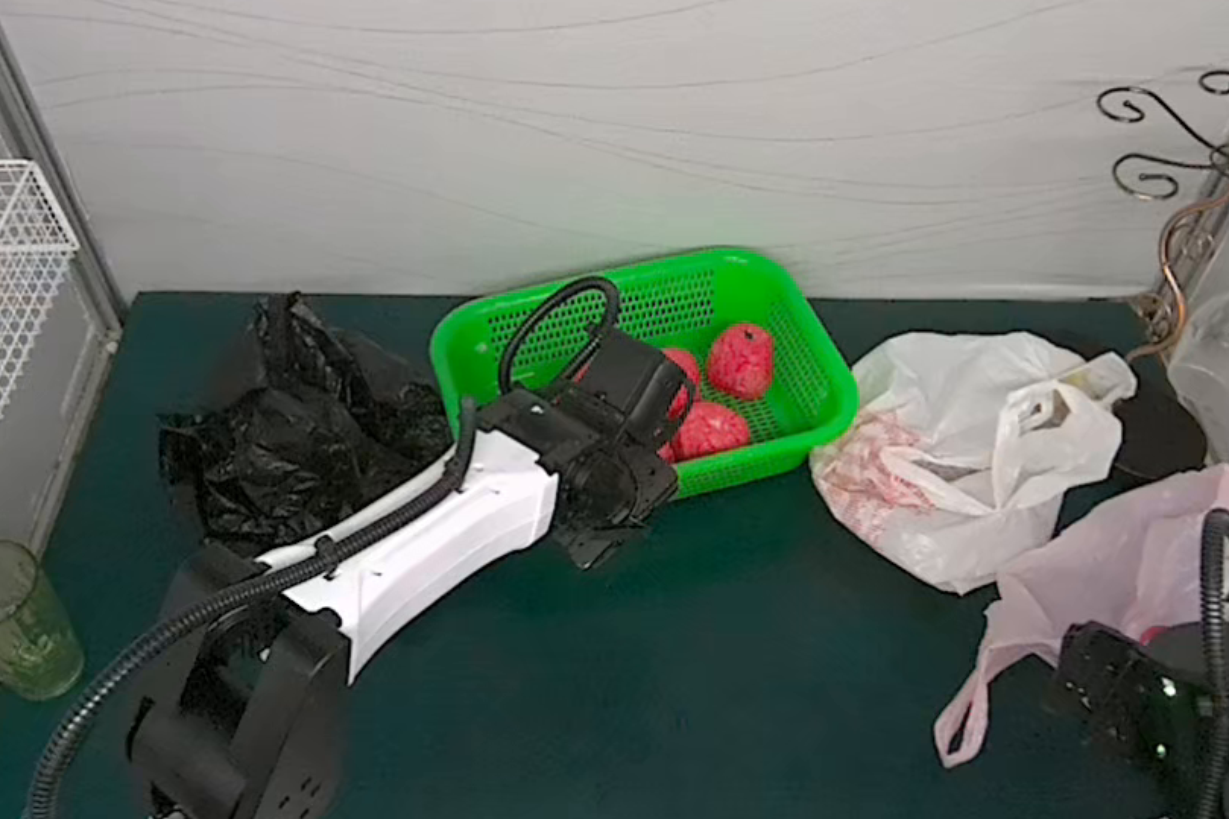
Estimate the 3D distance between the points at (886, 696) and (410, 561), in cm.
54.4
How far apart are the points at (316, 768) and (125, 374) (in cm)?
81.5
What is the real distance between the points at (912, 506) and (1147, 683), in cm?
44.7
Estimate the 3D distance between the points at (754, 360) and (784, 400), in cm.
5.9
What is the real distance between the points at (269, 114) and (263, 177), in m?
0.080
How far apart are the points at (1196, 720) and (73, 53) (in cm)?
103.0
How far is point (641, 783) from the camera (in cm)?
91.5
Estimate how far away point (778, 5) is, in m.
1.006
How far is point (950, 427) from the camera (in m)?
1.043
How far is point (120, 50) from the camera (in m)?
1.020
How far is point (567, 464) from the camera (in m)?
0.642
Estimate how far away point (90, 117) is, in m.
1.075
